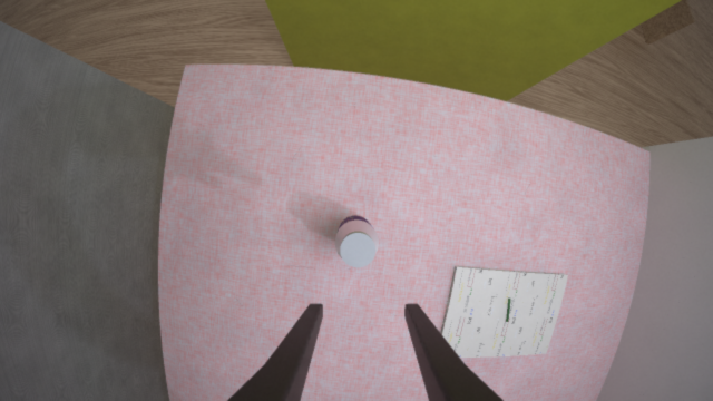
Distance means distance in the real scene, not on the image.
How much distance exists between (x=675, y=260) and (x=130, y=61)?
2005 mm

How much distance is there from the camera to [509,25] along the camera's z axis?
1.961ft

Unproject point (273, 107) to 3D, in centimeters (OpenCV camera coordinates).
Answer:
(-10.9, -12.3, 38.1)

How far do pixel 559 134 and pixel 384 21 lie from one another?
0.541 metres

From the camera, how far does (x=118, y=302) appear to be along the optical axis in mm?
525

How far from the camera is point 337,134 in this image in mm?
383

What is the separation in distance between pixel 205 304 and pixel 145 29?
1.504m

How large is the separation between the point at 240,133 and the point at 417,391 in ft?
1.476

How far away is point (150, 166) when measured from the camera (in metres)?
0.633

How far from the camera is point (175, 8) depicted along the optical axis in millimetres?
1113

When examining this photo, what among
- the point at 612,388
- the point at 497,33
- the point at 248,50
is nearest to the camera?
the point at 612,388

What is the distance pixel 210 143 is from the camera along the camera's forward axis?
37.9 centimetres

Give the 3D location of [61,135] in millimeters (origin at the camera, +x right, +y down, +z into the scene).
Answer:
(-495, -110, 336)

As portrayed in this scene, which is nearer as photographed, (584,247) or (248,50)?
(584,247)

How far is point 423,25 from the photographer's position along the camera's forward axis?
693 mm

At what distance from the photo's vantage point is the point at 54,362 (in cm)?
29.9

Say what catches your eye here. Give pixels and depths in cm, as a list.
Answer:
- bottle (358,242): 25.4 cm
- book (487,311): 38.2 cm

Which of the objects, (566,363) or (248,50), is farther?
(248,50)
